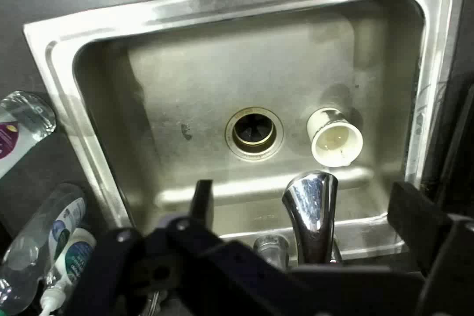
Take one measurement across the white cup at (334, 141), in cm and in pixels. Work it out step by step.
Real span ≈ 11.4 cm
Edges: (309, 117), (353, 160)
Span in the image = √((353 - 309)² + (160 - 117)²) = 62 px
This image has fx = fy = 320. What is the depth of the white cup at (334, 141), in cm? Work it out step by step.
Depth = focal length × real span / span in the image = 320 × 11.4 / 62 = 58.8 cm
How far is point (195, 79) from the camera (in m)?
0.574
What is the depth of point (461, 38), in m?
0.419
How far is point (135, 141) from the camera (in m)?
0.610
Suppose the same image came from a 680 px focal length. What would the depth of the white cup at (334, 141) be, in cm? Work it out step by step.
Depth = focal length × real span / span in the image = 680 × 11.4 / 62 = 125.0 cm
